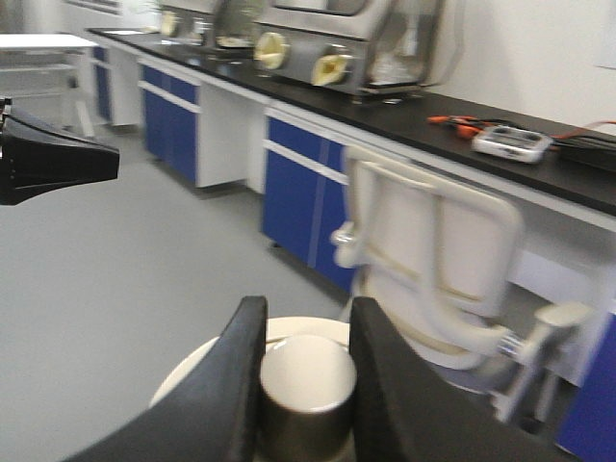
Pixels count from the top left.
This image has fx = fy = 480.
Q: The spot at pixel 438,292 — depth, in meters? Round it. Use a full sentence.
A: From the viewpoint of this photo, the spot at pixel 438,292 is 0.93 m away.
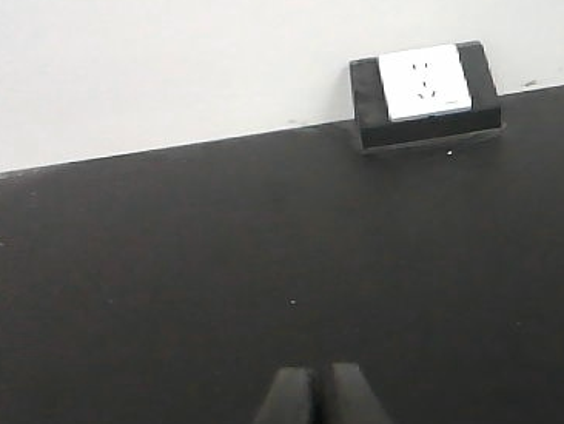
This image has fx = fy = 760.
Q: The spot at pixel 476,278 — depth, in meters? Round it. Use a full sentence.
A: From the viewpoint of this photo, the spot at pixel 476,278 is 0.55 m away.
